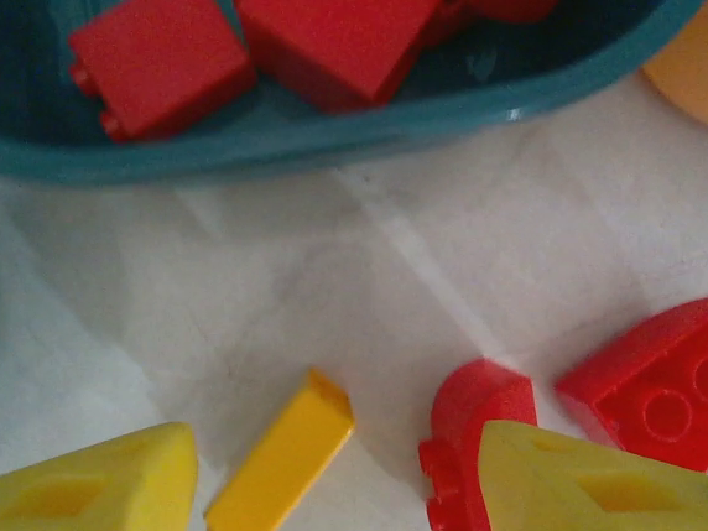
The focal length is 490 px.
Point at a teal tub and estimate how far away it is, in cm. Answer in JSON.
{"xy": [16, 119], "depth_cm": 10.6}
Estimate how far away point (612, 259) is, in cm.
14.5
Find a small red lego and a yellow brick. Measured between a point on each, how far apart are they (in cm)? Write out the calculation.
Small red lego: pixel (162, 57), depth ≈ 12.6 cm
Yellow brick: pixel (297, 447), depth ≈ 11.0 cm
Difference across the image ≈ 10.2 cm
Depth difference = 12.6 - 11.0 = 1.6 cm
Total distance = sqrt(difference across the image^2 + depth difference^2) = sqrt(10.2^2 + 1.6^2) = 10.3 cm
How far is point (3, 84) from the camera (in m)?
0.109
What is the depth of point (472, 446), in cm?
11.1
